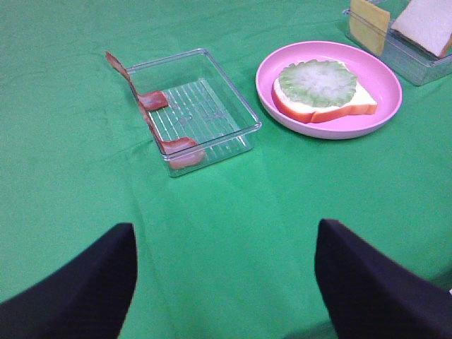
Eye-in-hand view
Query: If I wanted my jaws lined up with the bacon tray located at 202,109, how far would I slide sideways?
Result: Left: 2.8 centimetres
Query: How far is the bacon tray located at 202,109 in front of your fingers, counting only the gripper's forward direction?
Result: 41.3 centimetres
